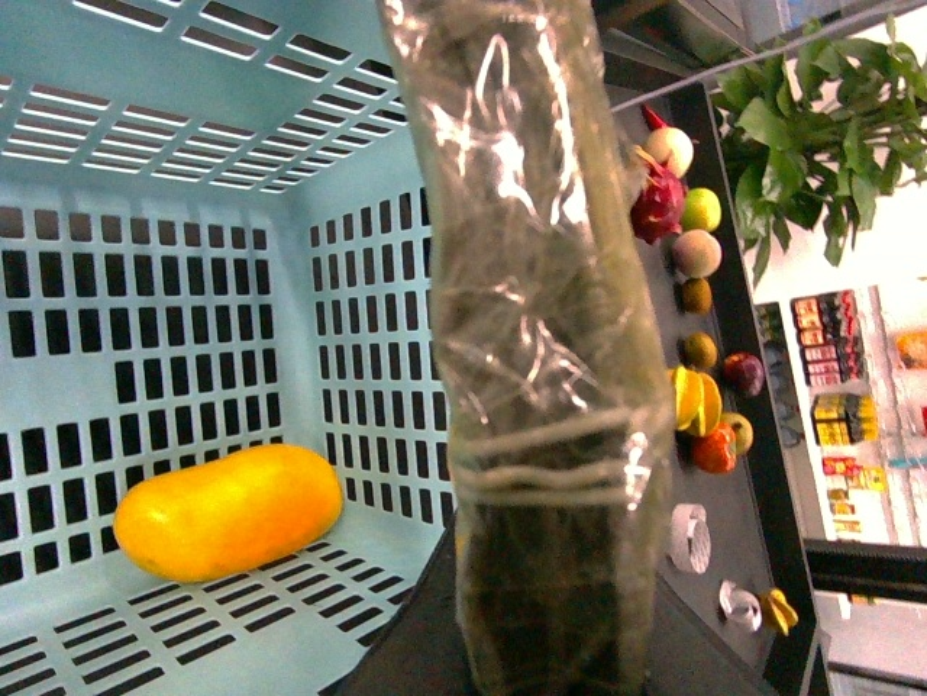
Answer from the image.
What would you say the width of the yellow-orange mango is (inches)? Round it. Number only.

2

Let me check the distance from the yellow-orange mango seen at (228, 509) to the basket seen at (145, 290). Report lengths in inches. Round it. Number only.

5

